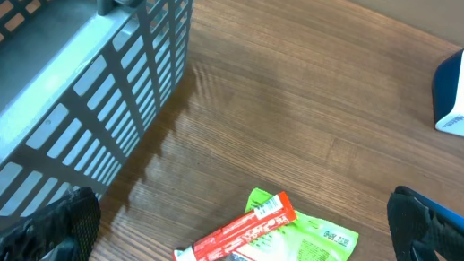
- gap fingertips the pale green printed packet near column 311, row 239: 28.6 cm
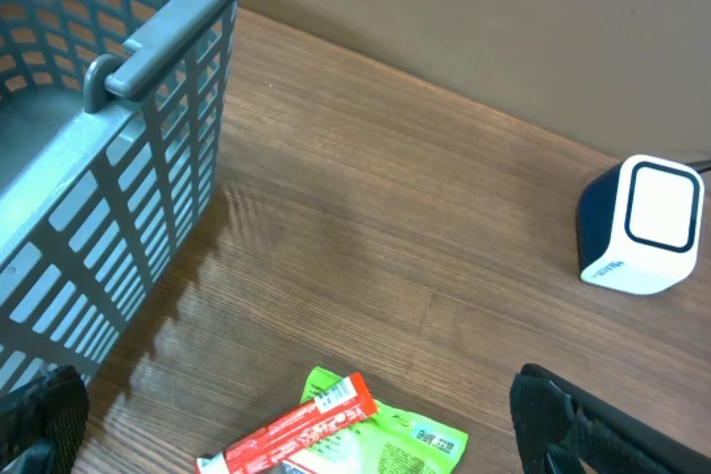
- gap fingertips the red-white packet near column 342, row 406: 26.3 cm
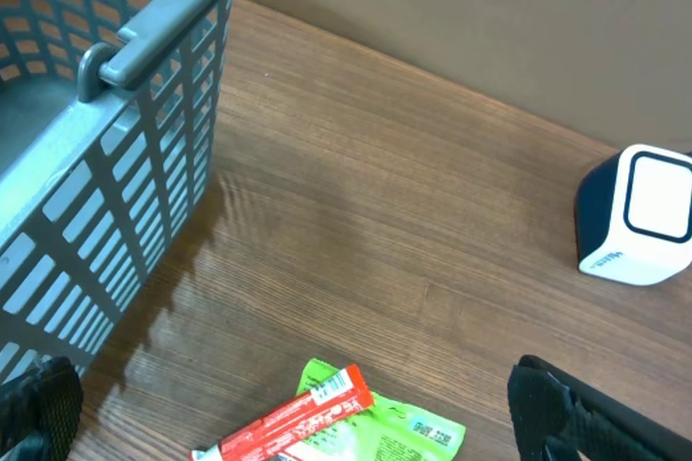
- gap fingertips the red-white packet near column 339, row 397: 26.3 cm
